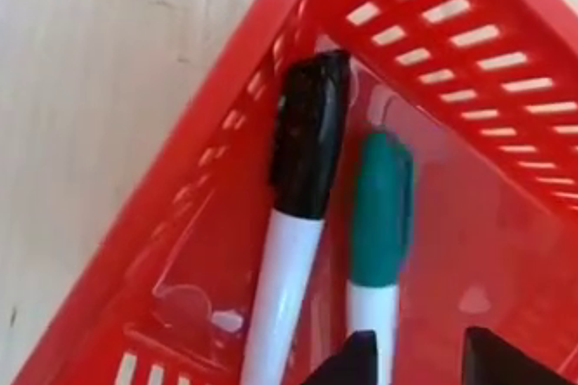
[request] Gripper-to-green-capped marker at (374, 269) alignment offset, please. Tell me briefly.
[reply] About 7 mm left and 3 mm up.
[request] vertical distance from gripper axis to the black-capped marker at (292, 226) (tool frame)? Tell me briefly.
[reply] You need 16 mm up.
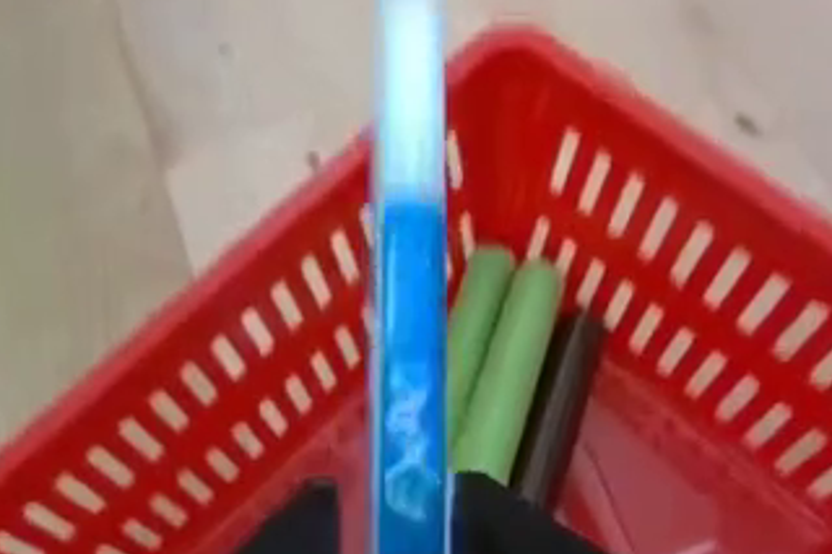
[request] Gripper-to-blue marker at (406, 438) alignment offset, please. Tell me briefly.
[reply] About 1 mm right and 14 mm up.
